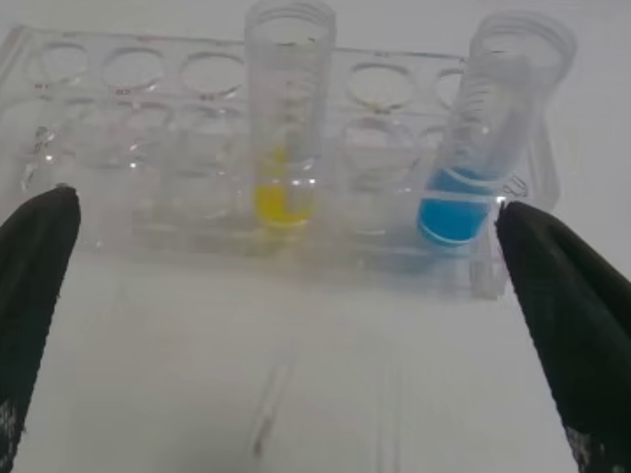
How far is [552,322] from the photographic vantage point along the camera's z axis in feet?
0.343

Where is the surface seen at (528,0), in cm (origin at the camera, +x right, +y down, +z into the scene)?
(14.6, -16.4, 41.7)

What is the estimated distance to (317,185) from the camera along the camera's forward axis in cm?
24.5

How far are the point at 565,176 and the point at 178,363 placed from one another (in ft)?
0.736

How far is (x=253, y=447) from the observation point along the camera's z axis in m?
0.226

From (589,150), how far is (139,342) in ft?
0.860

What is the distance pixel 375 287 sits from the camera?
27.2cm

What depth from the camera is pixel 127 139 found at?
0.288 m

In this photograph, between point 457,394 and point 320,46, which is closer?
point 320,46

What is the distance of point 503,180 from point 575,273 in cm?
14.0

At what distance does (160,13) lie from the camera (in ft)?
1.262

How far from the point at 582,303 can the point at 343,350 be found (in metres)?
0.164

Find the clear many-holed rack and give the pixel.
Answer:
(122, 138)

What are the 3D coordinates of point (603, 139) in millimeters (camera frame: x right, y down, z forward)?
(159, -54, 341)

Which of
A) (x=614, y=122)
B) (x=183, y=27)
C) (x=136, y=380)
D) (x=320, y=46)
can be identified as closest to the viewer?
(x=320, y=46)

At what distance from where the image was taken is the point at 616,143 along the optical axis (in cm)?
34.0

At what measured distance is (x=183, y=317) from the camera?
25.5cm

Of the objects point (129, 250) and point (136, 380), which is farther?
point (129, 250)
